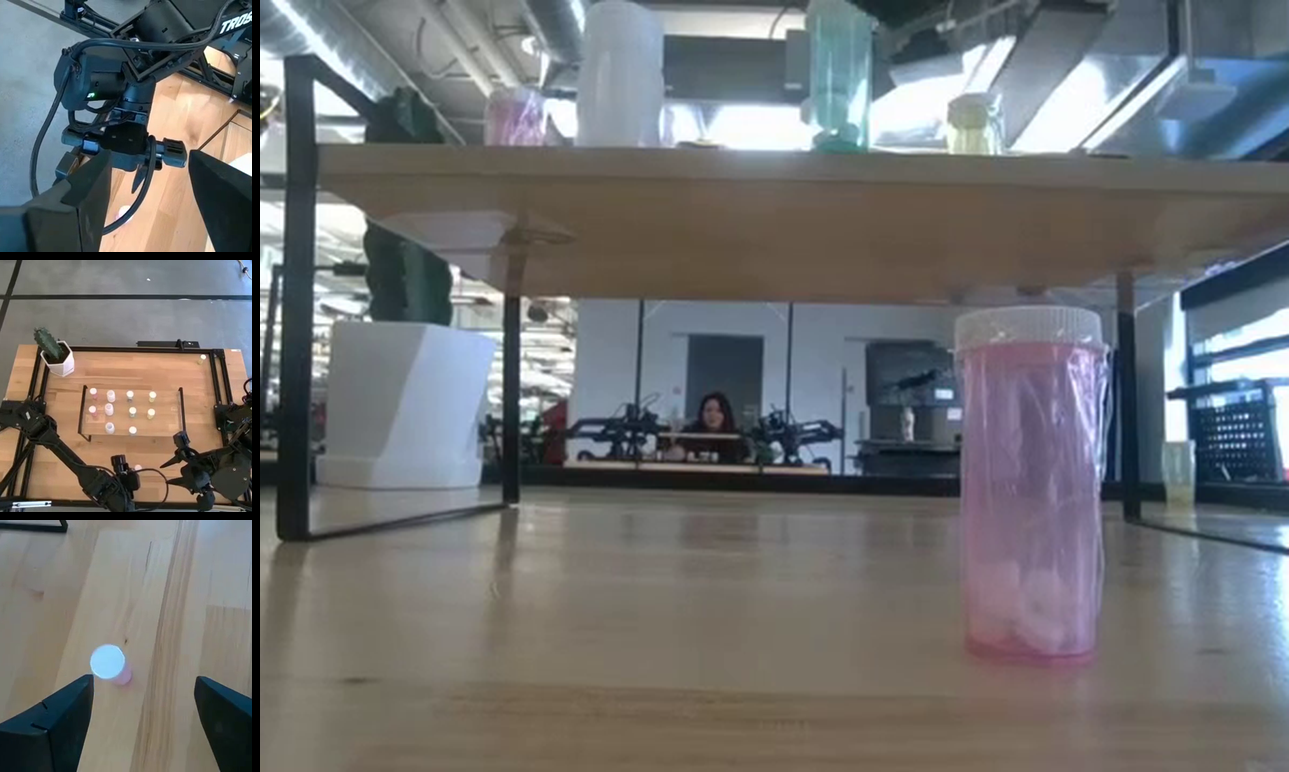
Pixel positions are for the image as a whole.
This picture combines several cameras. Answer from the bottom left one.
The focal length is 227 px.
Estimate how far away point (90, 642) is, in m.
0.243
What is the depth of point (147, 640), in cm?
23.5
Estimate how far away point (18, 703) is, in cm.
23.5
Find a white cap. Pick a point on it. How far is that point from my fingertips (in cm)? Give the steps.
Where the fingertips would meet: at (145, 687), depth ~ 11.0 cm
White cap: at (109, 663), depth ~ 17.0 cm
Forward = object depth - fingertip depth = 17.0 - 11.0 = 6.0 cm
Right of the fingertips ~ -2.1 cm
Down from the fingertips ~ -0.8 cm
Straight-line distance = sqrt(forward**2 + right**2 + down**2) = sqrt(6.0**2 + (-2.1)**2 + (-0.8)**2) = 6.4 cm
